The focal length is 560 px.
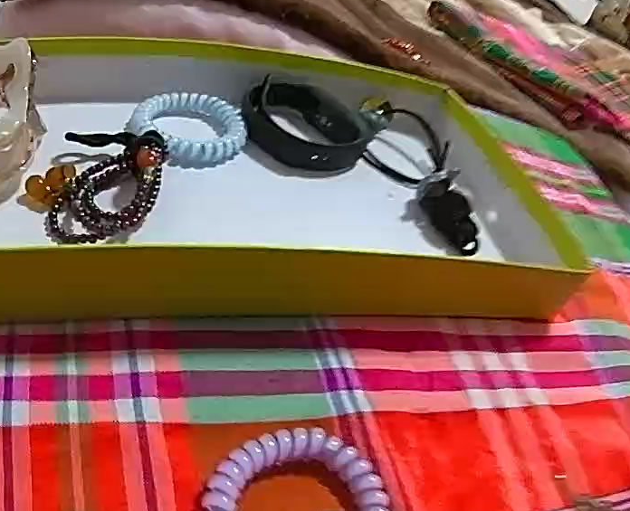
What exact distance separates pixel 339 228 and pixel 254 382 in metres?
0.09

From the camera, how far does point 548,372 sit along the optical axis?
0.706 ft

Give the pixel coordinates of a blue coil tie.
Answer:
(195, 125)

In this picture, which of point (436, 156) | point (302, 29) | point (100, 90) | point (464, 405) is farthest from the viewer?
point (302, 29)

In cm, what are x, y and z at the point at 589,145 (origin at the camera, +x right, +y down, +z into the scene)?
(31.7, -14.0, 57.9)

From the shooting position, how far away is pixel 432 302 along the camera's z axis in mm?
204

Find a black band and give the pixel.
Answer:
(303, 129)

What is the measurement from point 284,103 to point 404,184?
76 mm

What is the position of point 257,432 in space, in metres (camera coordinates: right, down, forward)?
(-0.016, 0.049, 0.149)

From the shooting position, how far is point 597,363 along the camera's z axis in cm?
23.3

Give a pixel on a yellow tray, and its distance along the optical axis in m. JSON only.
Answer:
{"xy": [208, 288], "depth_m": 0.163}

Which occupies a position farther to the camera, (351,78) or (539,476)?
(351,78)

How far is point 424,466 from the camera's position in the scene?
0.527ft

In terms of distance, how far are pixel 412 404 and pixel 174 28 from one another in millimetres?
372

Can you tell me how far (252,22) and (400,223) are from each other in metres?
0.28

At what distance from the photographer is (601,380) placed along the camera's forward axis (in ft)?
0.74

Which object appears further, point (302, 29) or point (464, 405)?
point (302, 29)

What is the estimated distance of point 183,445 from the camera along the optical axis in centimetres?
13.9

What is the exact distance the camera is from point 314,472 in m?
0.15

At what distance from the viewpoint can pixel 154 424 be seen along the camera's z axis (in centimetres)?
14.0

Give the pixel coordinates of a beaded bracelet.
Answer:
(104, 197)
